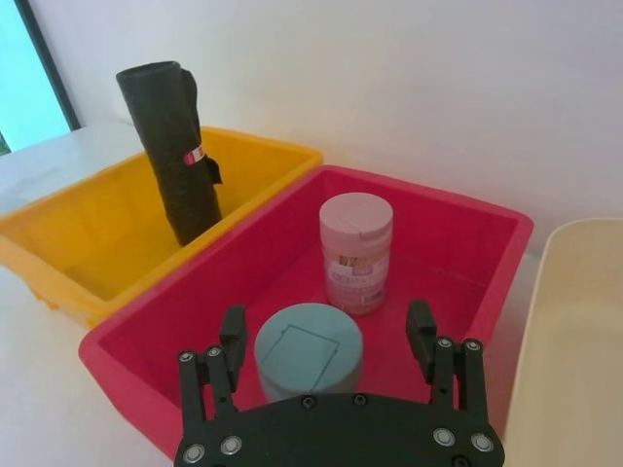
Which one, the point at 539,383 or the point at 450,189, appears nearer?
the point at 539,383

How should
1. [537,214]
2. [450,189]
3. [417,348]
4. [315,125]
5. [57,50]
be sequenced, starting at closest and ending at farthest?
[417,348]
[537,214]
[450,189]
[315,125]
[57,50]

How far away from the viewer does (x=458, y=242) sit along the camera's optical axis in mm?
294

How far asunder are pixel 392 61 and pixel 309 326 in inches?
9.94

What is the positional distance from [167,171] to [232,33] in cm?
19.4

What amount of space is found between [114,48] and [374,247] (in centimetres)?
51.6

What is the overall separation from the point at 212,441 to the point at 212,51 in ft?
1.433

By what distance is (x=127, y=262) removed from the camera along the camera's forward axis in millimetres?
353

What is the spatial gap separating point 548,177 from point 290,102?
25.9 cm

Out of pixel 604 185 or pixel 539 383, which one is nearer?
pixel 539 383

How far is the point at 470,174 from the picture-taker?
0.343m

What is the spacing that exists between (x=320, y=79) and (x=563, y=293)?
0.922 ft

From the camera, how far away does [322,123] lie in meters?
0.404

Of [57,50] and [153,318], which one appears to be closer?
[153,318]

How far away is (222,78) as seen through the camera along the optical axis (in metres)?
0.452

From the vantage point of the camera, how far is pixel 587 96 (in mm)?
264

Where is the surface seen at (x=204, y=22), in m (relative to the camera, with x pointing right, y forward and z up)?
(-0.120, 0.421, 0.234)

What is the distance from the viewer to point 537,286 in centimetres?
19.9

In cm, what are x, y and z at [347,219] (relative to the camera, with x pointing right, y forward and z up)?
(2.2, 24.9, 0.9)

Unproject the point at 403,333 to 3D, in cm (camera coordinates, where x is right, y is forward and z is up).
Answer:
(6.4, 27.3, -7.1)

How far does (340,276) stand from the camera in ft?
0.866

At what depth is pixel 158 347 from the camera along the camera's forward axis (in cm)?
23.2

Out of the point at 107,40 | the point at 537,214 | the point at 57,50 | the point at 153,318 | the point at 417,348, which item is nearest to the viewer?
the point at 417,348
